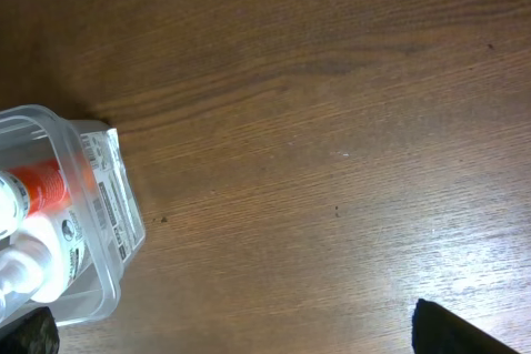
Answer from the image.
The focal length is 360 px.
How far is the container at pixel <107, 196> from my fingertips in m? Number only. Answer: 0.168
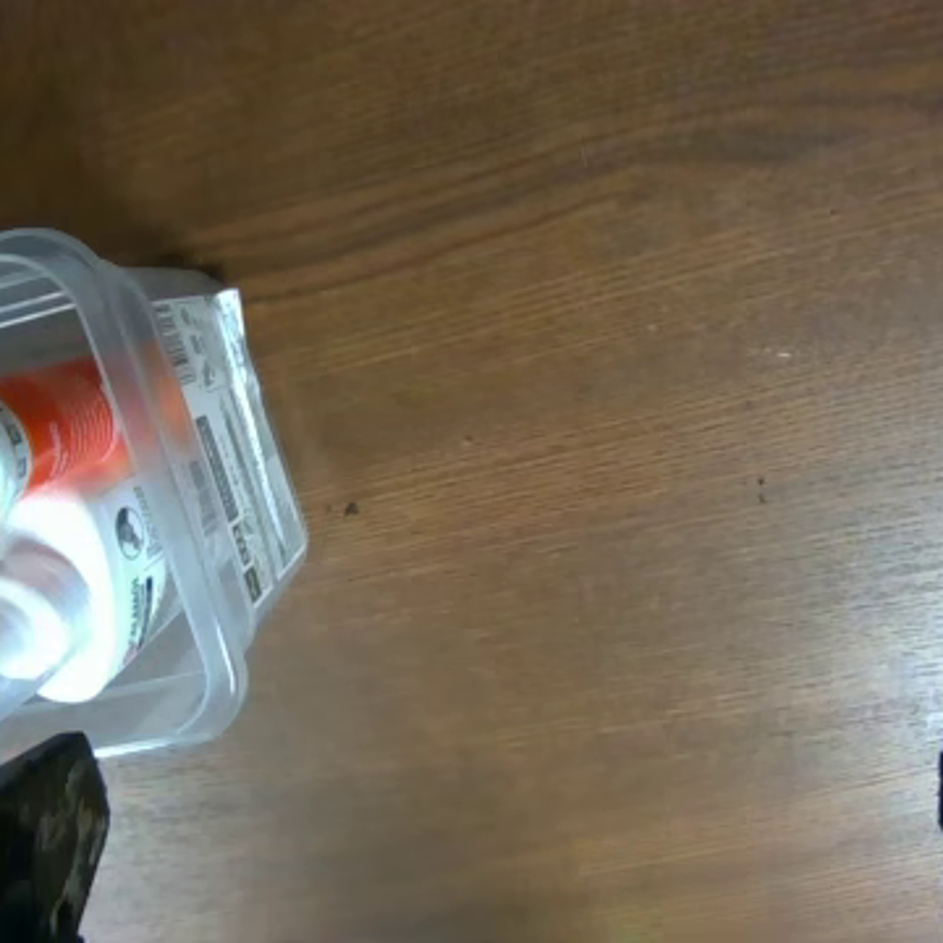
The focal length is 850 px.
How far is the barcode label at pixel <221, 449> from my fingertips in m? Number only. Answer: 0.172
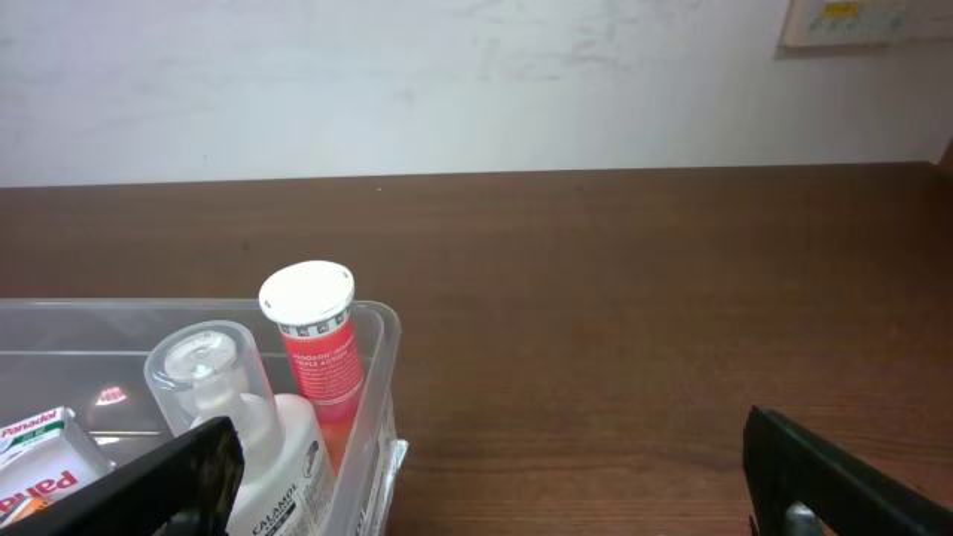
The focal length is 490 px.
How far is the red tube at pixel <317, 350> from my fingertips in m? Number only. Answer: 0.100
